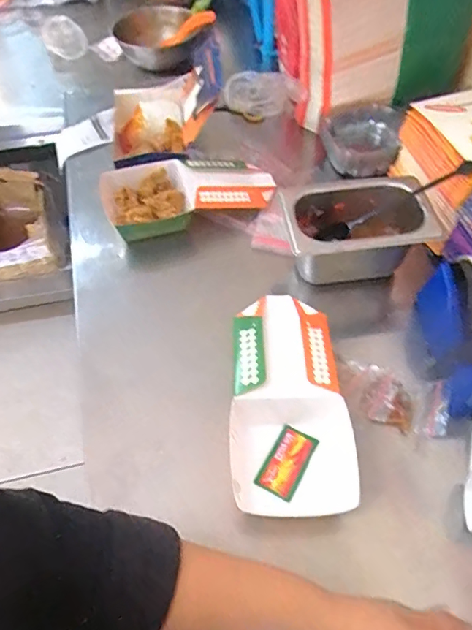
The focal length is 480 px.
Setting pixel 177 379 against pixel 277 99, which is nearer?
pixel 177 379

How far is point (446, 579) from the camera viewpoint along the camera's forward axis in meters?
0.443

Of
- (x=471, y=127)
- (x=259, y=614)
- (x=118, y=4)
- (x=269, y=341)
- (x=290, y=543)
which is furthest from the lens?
(x=118, y=4)

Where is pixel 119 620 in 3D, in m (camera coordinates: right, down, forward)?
(-0.073, 0.191, 0.300)

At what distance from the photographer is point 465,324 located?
1.700ft

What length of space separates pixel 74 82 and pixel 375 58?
0.703m

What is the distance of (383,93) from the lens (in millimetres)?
759

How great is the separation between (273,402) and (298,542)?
5.38 inches

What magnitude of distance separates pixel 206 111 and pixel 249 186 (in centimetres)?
11.7

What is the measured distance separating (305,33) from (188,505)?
66.0 cm

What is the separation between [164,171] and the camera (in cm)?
69.7

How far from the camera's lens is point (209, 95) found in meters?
0.661

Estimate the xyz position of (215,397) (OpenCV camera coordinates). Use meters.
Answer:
(-0.023, 0.091, 0.529)

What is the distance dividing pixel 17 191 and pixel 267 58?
967 mm

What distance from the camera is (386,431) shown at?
0.528 meters

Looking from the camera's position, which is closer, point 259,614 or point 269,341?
point 259,614

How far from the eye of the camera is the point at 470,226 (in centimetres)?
56.8

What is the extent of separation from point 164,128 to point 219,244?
0.219 meters

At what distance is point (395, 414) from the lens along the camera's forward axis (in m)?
0.507

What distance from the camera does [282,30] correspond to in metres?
0.800

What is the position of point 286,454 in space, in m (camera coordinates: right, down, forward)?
(0.051, 0.142, 0.488)

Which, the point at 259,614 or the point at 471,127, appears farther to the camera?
the point at 471,127

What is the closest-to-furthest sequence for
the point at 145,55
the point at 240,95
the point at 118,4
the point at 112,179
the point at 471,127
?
the point at 471,127, the point at 112,179, the point at 240,95, the point at 145,55, the point at 118,4
